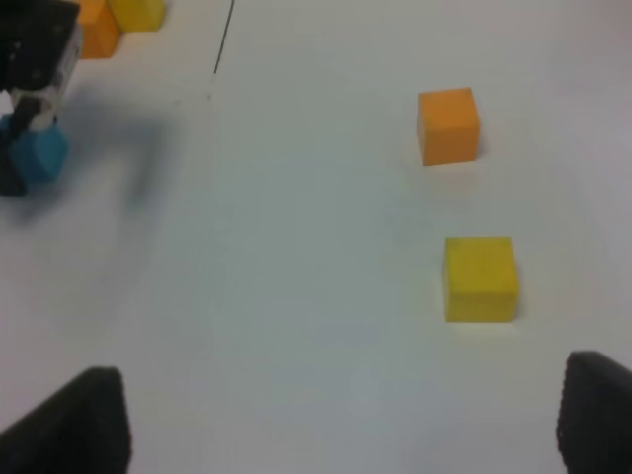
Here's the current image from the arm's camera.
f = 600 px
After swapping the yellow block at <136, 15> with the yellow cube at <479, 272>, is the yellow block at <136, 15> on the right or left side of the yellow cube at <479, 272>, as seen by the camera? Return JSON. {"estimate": "right"}
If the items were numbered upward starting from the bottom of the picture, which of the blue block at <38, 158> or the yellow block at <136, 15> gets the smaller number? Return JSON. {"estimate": "the blue block"}
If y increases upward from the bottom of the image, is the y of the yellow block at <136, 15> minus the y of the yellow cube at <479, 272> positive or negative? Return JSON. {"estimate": "positive"}
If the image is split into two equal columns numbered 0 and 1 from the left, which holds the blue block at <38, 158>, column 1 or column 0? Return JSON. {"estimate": "column 0"}
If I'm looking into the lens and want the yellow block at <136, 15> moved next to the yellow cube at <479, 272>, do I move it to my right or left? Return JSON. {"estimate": "left"}
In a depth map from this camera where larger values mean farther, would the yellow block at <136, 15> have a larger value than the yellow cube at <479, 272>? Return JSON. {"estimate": "yes"}
